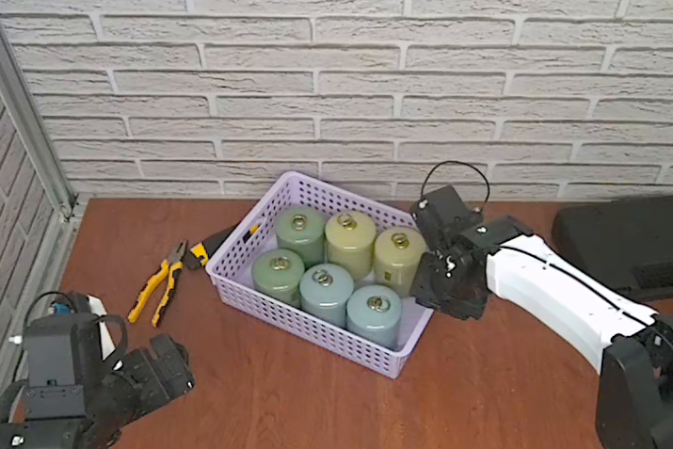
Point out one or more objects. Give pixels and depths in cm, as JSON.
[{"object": "lilac perforated plastic basket", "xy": [232, 266], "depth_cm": 108.0}, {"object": "yellow black pliers", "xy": [184, 257], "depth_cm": 112.8}, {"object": "yellow black utility knife", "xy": [203, 250], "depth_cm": 112.9}, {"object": "black plastic tool case", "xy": [657, 248], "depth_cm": 108.9}]
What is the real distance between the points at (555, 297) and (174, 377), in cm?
39.5
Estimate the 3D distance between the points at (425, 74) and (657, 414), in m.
0.67
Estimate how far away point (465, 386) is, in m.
1.00
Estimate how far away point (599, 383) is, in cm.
59.7
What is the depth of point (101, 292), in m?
1.10
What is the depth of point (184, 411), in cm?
97.2
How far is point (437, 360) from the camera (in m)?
1.02
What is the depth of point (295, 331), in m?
1.04
